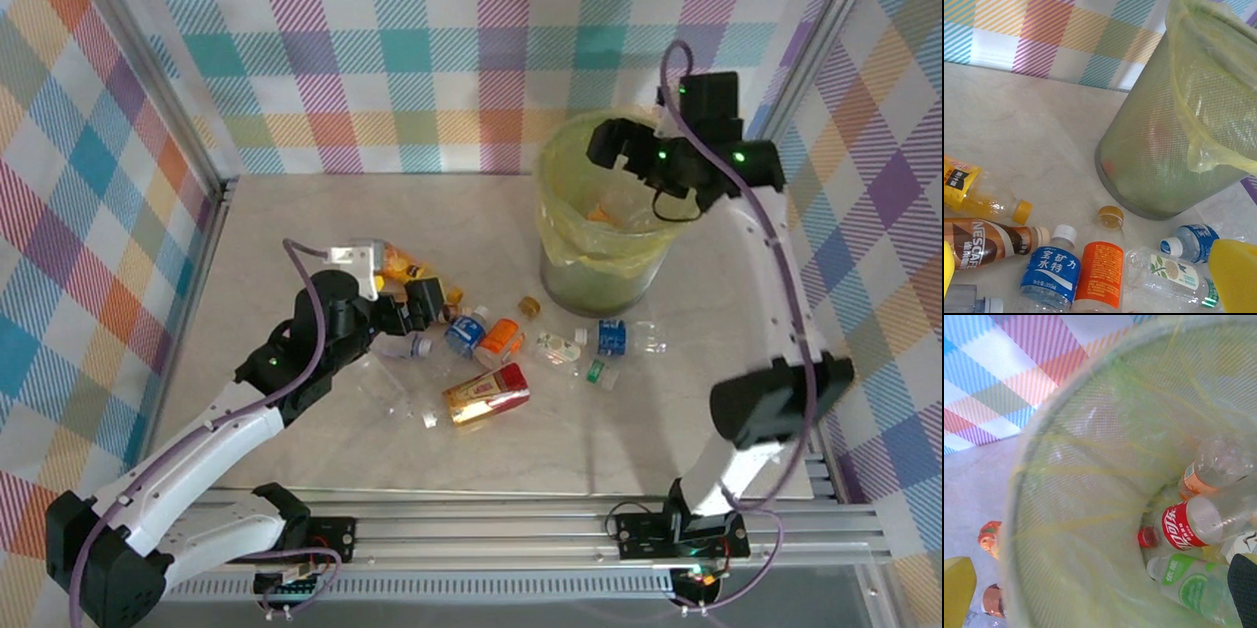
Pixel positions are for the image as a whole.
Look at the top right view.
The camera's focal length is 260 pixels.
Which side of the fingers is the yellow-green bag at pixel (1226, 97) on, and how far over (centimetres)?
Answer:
Taken left-right from the claw, the yellow-green bag at pixel (1226, 97) is located 15.3 centimetres to the right.
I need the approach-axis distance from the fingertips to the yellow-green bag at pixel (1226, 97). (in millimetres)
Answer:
The along-axis distance from the fingertips to the yellow-green bag at pixel (1226, 97) works out to 196 millimetres.
